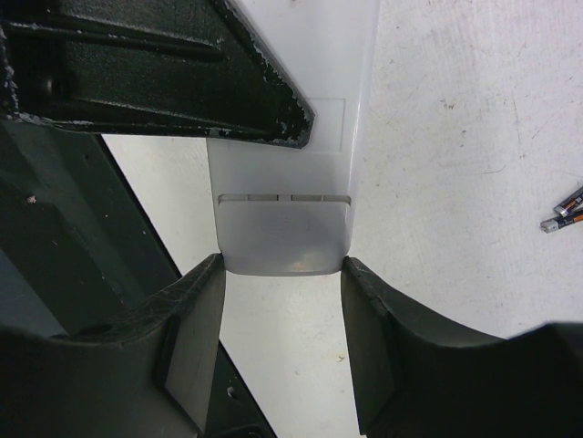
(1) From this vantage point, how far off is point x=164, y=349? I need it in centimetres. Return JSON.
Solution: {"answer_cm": 7.1}
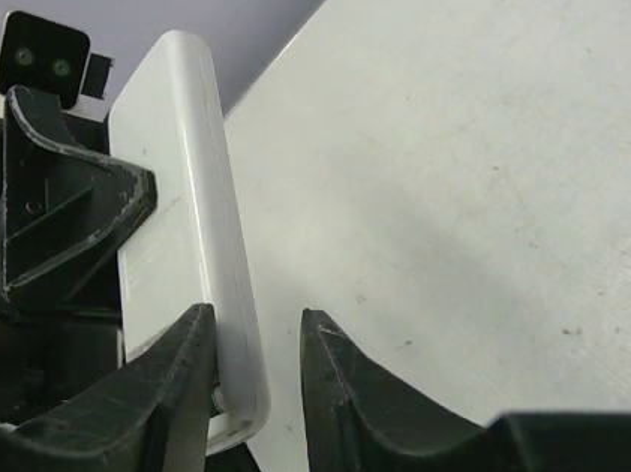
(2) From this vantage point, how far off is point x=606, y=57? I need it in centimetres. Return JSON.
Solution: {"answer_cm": 40.9}
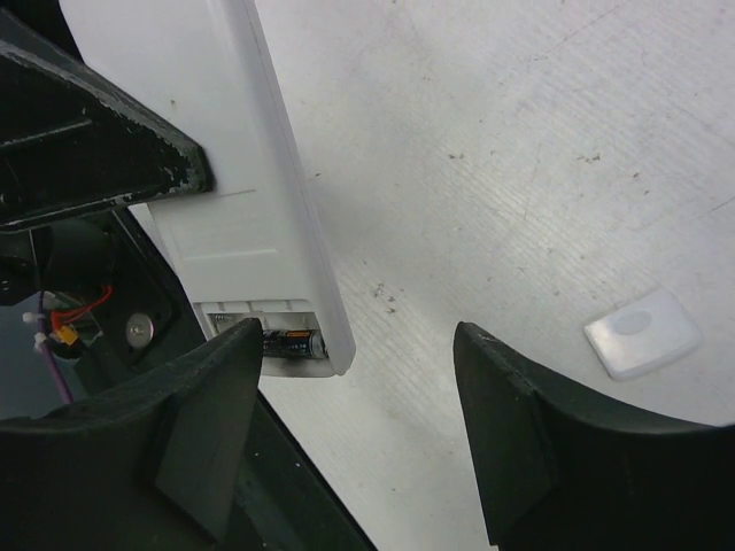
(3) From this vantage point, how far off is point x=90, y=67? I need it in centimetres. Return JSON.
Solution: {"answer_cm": 12.2}
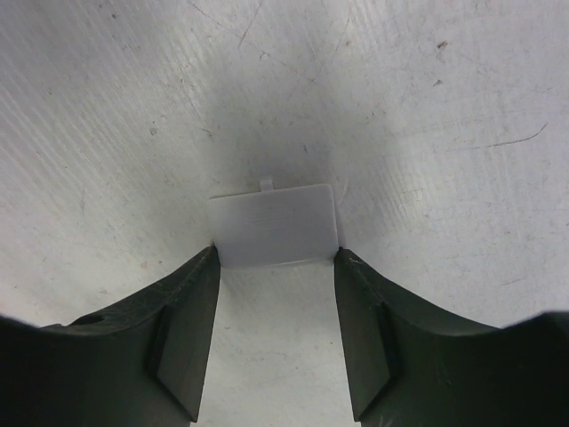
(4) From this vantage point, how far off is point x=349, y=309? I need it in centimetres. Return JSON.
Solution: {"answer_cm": 11.4}
